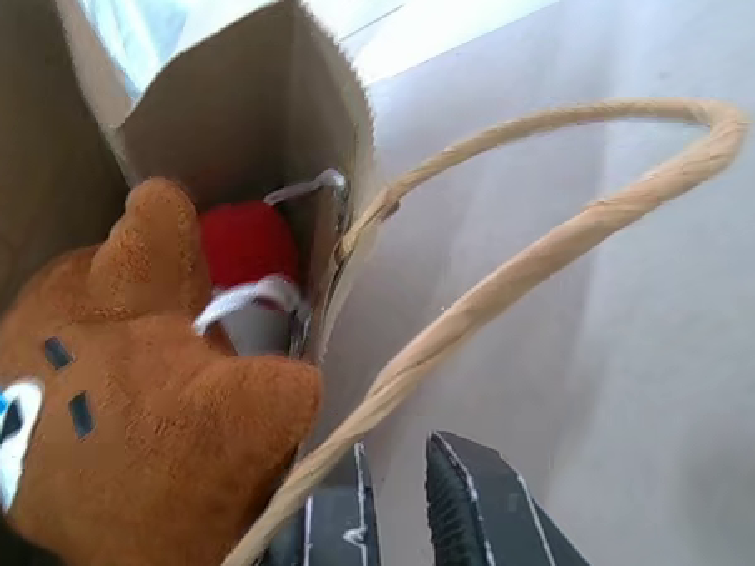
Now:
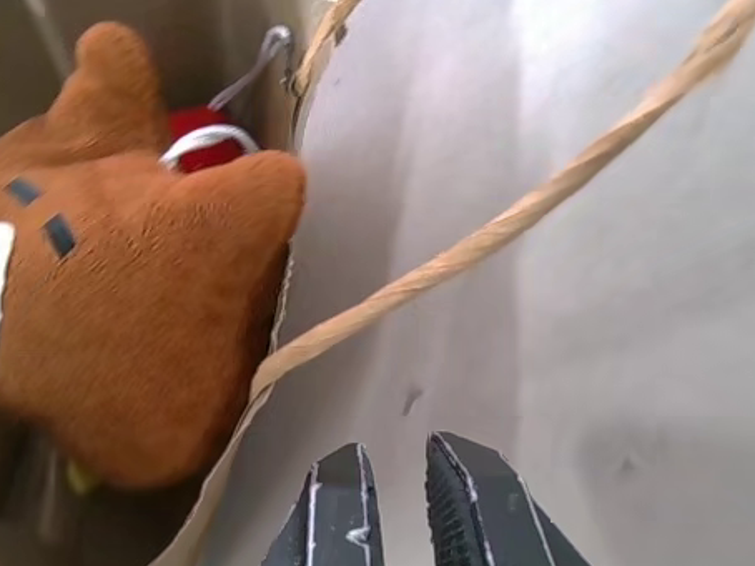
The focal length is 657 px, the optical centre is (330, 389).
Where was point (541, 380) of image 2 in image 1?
out of view
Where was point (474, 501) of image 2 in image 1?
on the gripper
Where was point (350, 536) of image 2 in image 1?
on the gripper
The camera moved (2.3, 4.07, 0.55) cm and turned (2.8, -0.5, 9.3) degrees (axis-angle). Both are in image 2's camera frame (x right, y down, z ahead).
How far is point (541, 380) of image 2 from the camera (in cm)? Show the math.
Match in image 1: out of view, so can't triangulate
Depth by eye ≈ 12.9 cm
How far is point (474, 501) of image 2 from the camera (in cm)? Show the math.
Match in image 1: it moves with the camera, so can't triangulate
Depth by eye ≈ 7.5 cm
